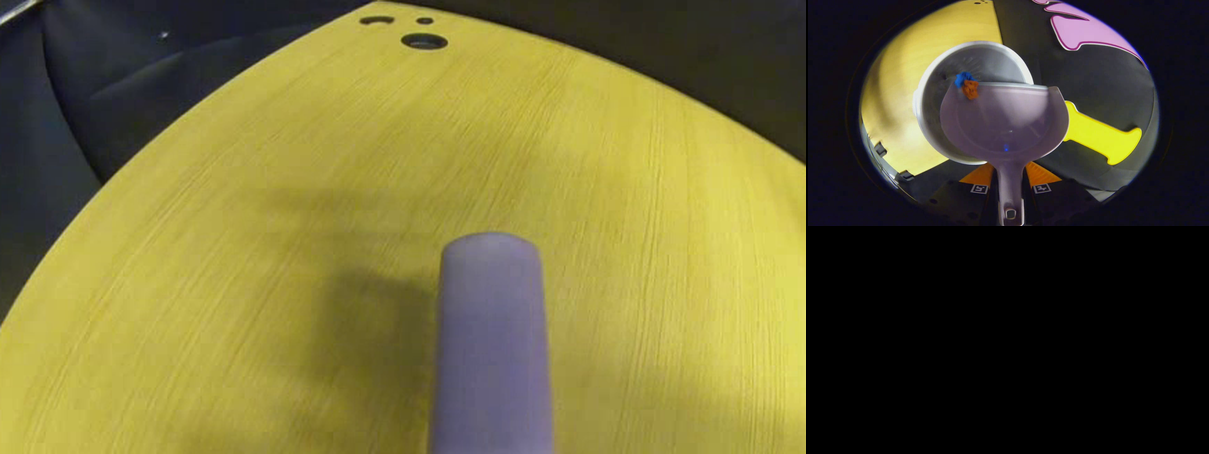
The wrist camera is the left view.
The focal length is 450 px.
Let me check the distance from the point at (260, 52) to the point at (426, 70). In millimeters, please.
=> 285 mm
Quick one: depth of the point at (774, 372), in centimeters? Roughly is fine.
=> 24 cm
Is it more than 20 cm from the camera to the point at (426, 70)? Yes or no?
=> Yes
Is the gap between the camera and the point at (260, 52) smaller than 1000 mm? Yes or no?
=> Yes
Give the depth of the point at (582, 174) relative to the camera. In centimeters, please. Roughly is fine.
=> 35 cm
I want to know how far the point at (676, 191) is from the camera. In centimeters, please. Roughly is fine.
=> 35 cm
